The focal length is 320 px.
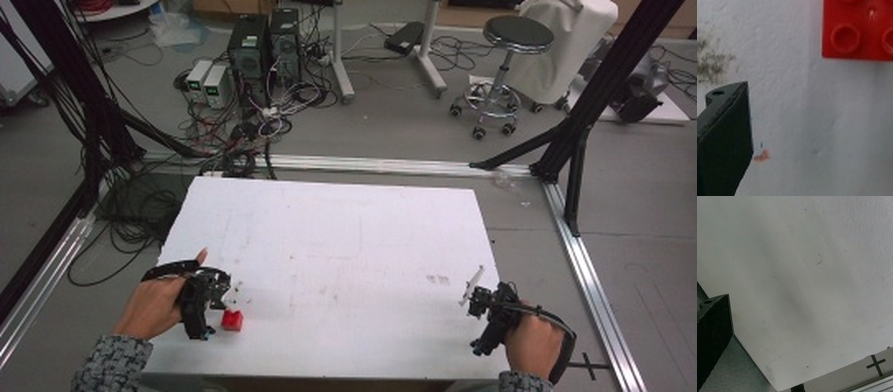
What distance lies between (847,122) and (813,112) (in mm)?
17

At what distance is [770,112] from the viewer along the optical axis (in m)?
0.16

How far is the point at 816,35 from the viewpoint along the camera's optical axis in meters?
0.14

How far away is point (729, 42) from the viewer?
0.15 metres

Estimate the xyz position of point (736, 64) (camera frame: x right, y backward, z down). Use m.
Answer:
(-0.027, -0.153, -0.016)

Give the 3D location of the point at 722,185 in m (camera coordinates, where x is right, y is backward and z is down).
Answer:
(-0.018, -0.082, 0.022)

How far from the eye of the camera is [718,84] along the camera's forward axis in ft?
0.52

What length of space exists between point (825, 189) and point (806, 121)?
0.131ft

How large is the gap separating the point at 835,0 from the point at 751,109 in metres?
0.08

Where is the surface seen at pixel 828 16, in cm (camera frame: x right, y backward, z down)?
(1.1, -9.9, -2.6)

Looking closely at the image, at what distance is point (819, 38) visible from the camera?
0.465 ft

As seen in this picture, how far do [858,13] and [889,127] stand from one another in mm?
71

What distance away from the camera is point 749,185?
0.17 m

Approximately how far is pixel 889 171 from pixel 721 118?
4.15 inches

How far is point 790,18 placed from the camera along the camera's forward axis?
0.14m

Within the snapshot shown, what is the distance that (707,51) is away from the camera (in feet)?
0.50

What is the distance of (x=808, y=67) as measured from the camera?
0.15 meters
